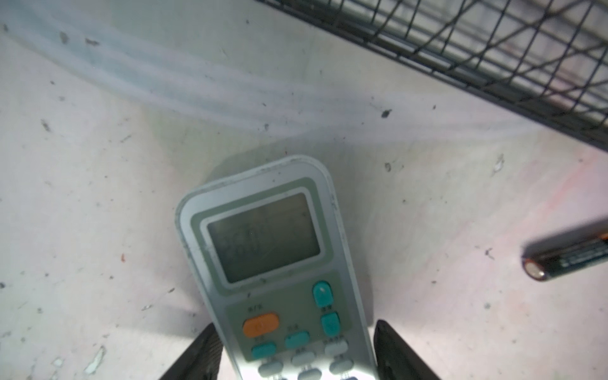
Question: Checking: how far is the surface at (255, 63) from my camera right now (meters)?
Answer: 0.078

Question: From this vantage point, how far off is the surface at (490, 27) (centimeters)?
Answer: 7.7

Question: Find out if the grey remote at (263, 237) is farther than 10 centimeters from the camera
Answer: No.

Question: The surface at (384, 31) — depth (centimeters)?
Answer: 7.4

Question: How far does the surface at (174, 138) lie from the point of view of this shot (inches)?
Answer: 3.2

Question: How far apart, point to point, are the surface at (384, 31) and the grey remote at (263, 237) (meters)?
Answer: 0.080

